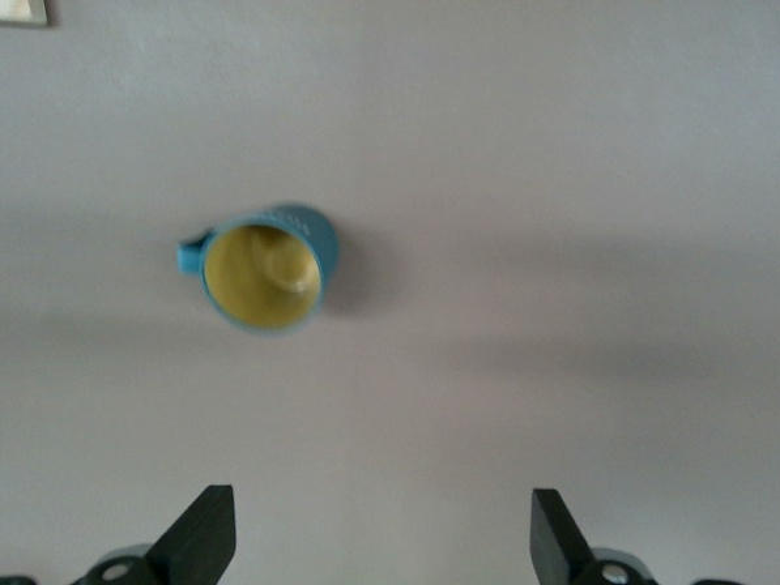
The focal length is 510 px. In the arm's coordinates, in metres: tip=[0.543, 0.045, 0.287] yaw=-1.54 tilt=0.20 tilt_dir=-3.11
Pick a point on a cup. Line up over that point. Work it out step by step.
Cup: at (265, 273)
Spot straight below the gripper: (404, 278)
Offset right in the picture ≈ -0.119 m
Offset up in the picture ≈ 0.008 m
Picture right, in the arm's axes = (cos(yaw), sin(yaw)) = (cos(-1.54), sin(-1.54)) = (0.031, -1.000)
Picture up, in the arm's axes = (-sin(yaw), cos(yaw)) = (1.000, 0.031)
Move = offset right × picture right + offset up × picture up = -0.119 × (0.031, -1.000) + 0.008 × (1.000, 0.031) = (0.004, 0.119) m
Goal = tip + move = (0.543, 0.045) + (0.004, 0.119) = (0.547, 0.164) m
Length of the move = √(0.004² + 0.119²) = 0.119 m
Lined up before moving (within 0.02 m)? 0.119 ≥ 0.02, so no
